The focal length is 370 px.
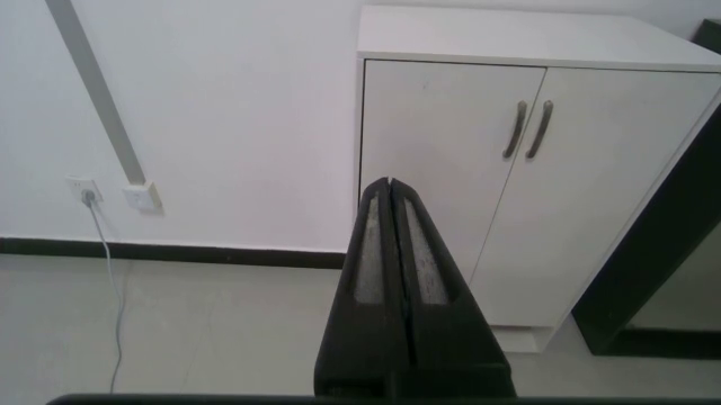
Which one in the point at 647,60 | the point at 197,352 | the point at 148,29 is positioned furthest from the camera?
the point at 197,352

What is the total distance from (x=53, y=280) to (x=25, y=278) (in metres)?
0.079

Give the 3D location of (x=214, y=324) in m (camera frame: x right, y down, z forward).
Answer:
(-0.359, 0.293, 0.919)

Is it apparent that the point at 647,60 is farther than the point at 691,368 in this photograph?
No

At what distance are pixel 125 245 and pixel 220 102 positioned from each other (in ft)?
1.833

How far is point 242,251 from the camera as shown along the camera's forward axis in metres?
1.015

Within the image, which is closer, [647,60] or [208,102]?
[647,60]

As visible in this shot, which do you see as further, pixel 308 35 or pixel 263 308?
pixel 263 308

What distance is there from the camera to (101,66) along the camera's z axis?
695mm

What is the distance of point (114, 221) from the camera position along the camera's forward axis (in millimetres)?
963

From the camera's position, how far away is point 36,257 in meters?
1.052

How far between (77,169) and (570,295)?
111.9 cm

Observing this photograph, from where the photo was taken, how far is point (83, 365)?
2.758 ft

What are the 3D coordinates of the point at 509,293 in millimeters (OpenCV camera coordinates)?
(301, 171, 732)

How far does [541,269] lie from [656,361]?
1.688 feet

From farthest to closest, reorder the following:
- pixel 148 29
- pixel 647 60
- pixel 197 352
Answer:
pixel 197 352, pixel 148 29, pixel 647 60

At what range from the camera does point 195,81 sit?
2.325ft

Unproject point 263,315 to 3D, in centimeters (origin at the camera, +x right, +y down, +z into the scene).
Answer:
(-24.3, 27.6, 93.9)

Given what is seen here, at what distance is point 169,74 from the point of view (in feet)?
2.302

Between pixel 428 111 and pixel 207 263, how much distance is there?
2.718 ft

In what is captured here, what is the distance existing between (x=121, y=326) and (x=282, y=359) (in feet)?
1.370

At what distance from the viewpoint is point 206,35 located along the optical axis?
0.655m

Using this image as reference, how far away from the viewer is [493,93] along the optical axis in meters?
0.454
